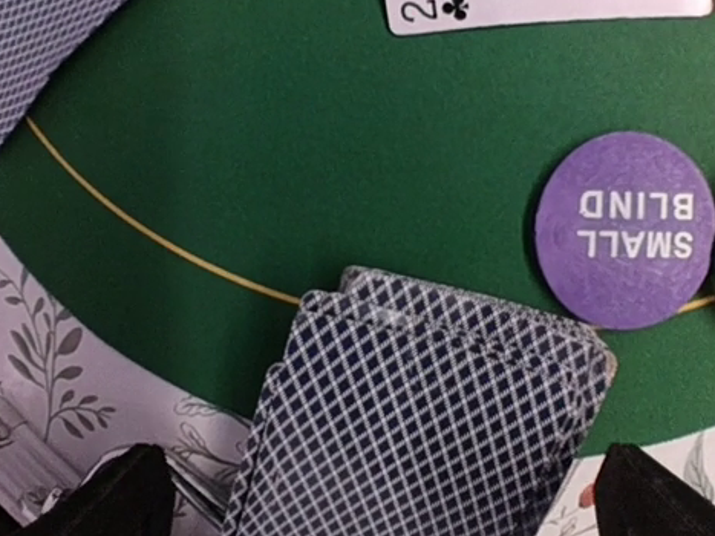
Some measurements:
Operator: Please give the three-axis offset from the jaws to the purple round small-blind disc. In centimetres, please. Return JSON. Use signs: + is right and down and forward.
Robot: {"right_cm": 5.6, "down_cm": -3.9, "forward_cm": 3.9}
